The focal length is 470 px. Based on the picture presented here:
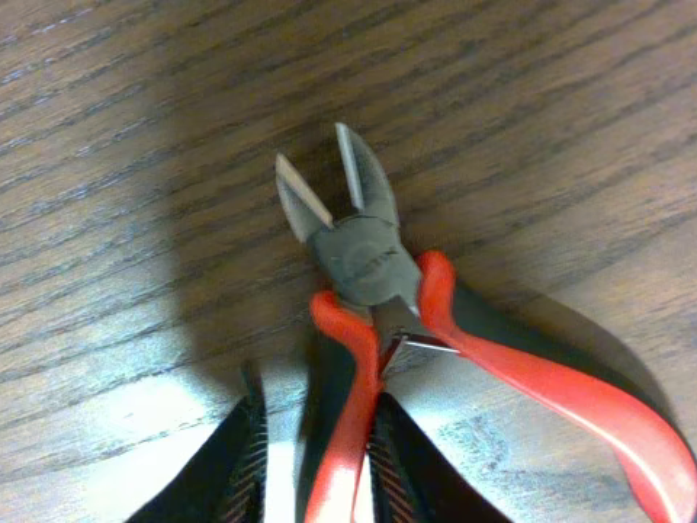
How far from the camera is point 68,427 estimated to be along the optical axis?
0.10 metres

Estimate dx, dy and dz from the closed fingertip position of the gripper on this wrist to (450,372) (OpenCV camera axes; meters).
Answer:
(0.027, -0.012, 0.002)

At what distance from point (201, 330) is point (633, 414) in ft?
0.29

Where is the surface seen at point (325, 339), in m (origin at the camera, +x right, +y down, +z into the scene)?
(-0.004, 0.015, 0.091)

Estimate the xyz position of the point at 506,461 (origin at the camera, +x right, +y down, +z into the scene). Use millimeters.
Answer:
(34, 43, 104)

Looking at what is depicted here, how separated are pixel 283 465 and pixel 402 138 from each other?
71mm

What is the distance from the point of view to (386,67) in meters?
0.08

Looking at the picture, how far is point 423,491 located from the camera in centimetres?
6.1

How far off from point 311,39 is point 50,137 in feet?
0.16

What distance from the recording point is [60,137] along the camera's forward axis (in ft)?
0.25

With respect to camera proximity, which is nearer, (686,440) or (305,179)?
(305,179)

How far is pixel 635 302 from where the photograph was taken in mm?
94

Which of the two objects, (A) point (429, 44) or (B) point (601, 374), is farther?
(B) point (601, 374)

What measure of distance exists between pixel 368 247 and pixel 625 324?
0.176 feet

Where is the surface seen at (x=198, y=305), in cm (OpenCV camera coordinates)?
(-2.9, 0.8, 8.8)

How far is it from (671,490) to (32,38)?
0.484 ft

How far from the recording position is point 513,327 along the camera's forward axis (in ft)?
0.30

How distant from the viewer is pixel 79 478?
0.10 metres

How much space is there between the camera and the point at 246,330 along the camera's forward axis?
3.57 inches

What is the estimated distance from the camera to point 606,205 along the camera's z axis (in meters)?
0.09

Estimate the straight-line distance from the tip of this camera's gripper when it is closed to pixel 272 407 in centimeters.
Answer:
1.0

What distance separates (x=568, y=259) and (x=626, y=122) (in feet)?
0.08

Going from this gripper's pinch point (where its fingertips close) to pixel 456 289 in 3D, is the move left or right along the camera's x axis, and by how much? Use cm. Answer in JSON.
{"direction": "right", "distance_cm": 2.7}
